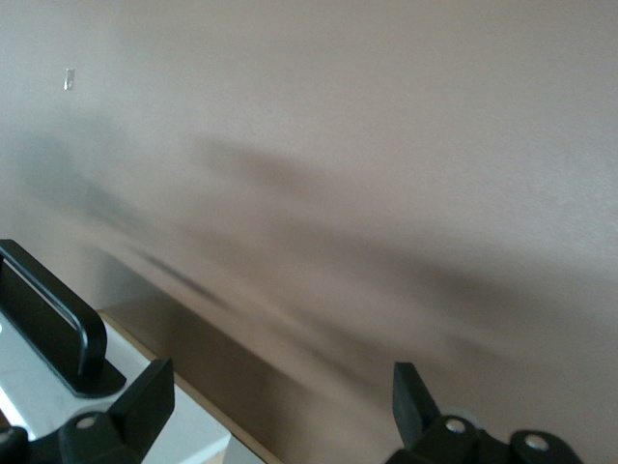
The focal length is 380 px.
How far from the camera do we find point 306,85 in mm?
321

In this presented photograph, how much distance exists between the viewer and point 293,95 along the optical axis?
0.328 m

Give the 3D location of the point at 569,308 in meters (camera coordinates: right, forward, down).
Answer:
(0.154, 0.221, 0.045)

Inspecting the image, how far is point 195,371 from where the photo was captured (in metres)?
0.389

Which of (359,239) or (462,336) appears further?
(359,239)

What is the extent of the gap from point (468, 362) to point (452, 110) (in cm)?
17.2

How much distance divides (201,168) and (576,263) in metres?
0.331

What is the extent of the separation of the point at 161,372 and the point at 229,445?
0.236 meters

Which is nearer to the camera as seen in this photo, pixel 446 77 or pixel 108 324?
pixel 446 77

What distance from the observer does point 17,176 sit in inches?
24.43

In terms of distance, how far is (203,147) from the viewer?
0.387 metres

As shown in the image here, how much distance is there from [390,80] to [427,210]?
103 millimetres

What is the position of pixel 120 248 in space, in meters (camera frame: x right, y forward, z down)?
(-0.238, 0.463, 0.019)

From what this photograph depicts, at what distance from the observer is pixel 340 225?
0.993 ft

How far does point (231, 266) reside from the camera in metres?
0.365

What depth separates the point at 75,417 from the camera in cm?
10.6

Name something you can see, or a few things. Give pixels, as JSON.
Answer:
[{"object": "handle", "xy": [49, 314]}]
